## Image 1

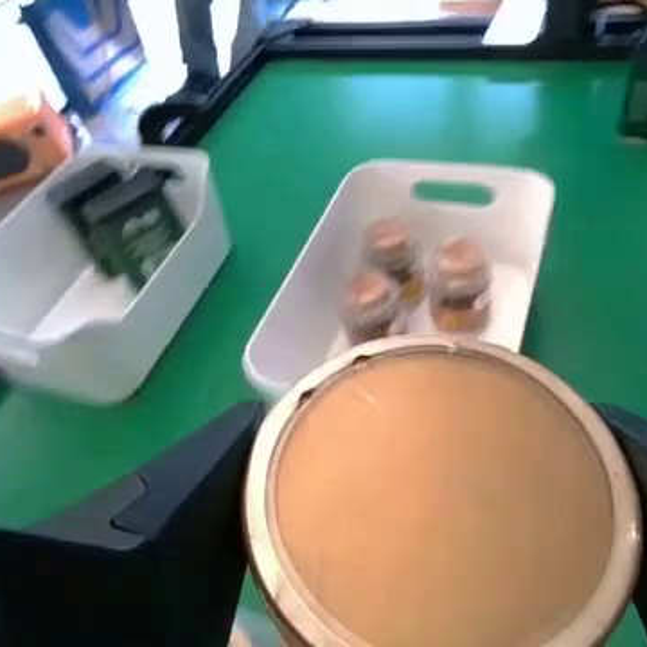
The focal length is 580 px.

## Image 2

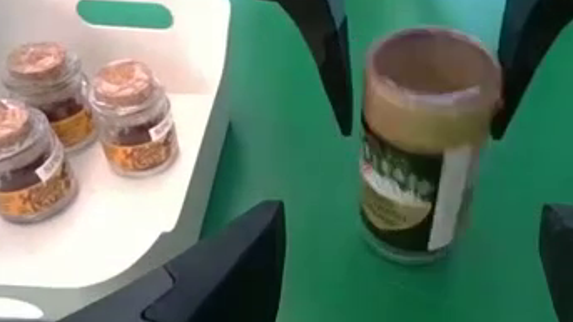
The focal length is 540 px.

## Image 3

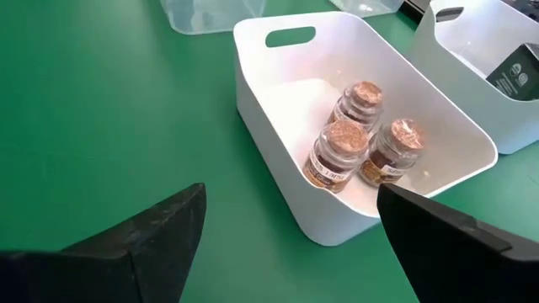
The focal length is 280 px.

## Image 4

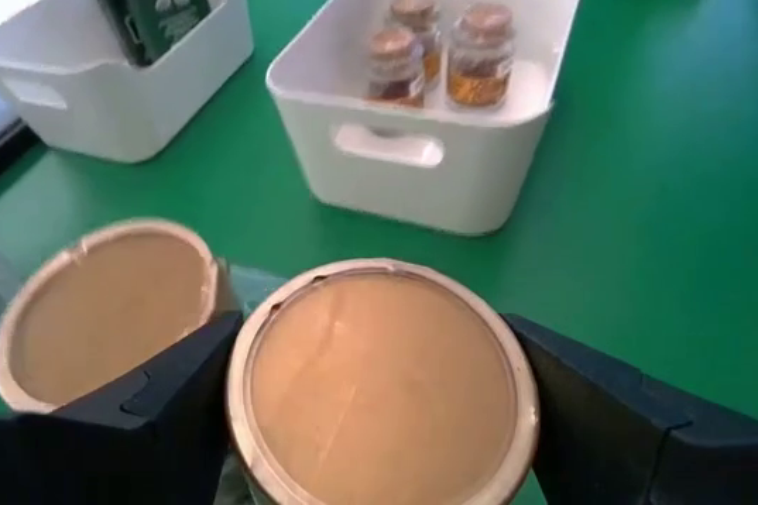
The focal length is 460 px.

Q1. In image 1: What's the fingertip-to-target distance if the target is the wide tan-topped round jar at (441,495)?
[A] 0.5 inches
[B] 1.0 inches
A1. B

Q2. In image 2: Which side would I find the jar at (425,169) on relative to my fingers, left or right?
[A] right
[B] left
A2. A

